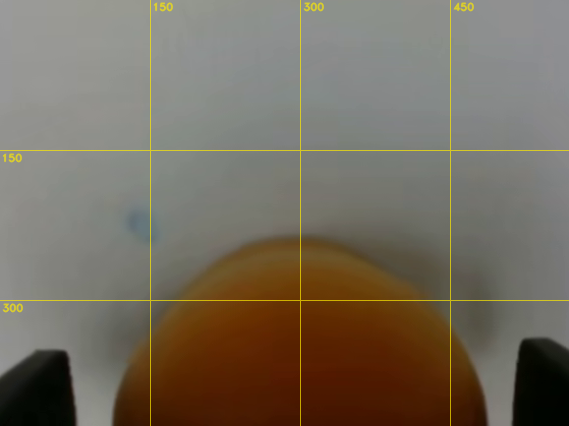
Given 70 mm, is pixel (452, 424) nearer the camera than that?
no
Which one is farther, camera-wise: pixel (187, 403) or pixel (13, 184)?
pixel (13, 184)
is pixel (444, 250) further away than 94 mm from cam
yes
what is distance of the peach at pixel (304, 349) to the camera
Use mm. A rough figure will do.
93
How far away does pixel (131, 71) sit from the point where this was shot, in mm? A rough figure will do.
116
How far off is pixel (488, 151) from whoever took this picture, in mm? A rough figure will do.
124
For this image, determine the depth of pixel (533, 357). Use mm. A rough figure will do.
109
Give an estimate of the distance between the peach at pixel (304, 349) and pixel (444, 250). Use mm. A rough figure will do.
48
